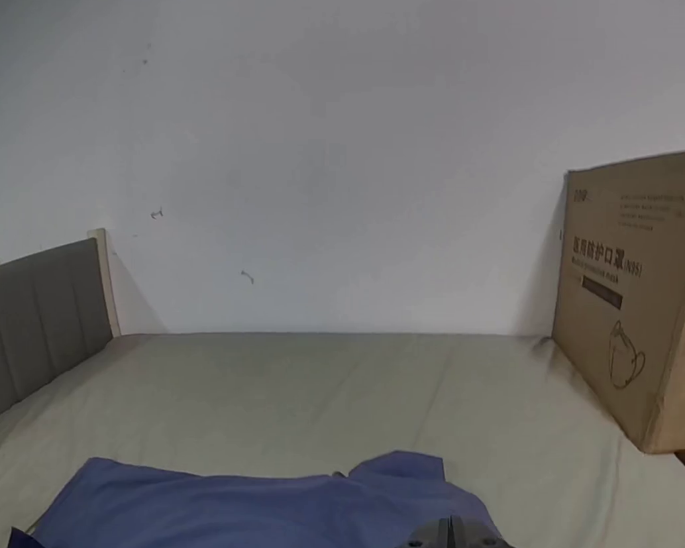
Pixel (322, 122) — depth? About 105.2 centimeters.
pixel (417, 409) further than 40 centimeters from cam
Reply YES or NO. YES
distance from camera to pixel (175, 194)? I'd estimate 118.9 centimeters.
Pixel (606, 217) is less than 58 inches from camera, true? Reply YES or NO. YES
